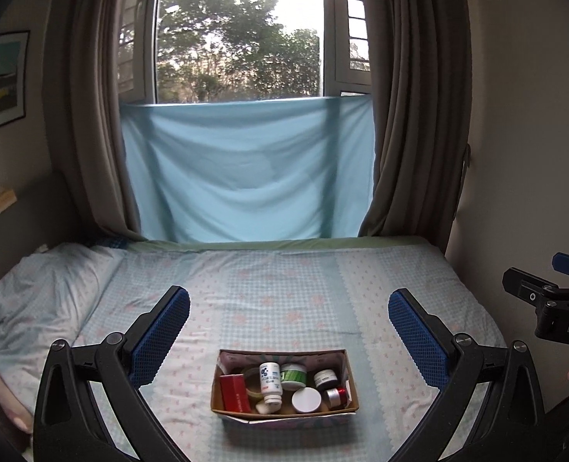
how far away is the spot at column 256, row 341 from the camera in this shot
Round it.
0.64 meters from the camera.
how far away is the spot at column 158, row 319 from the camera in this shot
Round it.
0.09 meters from the camera.
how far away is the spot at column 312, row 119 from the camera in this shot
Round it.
1.00 meters from the camera.
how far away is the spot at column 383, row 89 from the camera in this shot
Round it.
0.78 meters from the camera.
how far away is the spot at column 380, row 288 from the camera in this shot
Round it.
0.80 meters from the camera.
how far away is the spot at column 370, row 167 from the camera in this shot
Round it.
1.13 meters from the camera.
